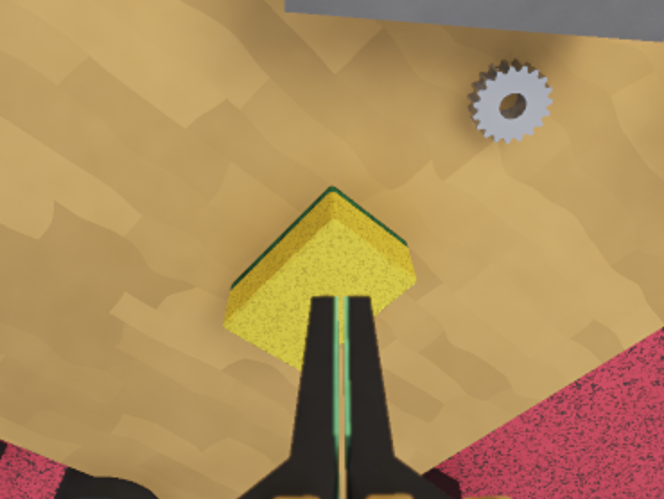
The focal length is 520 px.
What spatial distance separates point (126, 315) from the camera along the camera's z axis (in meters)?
0.350

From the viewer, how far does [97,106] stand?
268mm

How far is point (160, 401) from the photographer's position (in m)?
0.401

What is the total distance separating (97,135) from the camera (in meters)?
0.277

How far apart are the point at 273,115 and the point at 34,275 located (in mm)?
183

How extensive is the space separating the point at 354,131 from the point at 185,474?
0.336m

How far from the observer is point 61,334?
0.359m

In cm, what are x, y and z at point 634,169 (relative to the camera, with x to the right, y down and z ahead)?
(17.7, -4.7, 29.7)

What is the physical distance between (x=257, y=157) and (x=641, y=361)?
1715 mm

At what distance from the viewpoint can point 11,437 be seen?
41.8cm

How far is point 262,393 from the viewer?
1.312 ft

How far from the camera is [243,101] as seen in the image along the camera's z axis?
10.54 inches

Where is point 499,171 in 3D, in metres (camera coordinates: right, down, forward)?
(0.097, -0.045, 0.295)

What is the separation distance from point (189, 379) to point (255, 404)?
0.179 ft
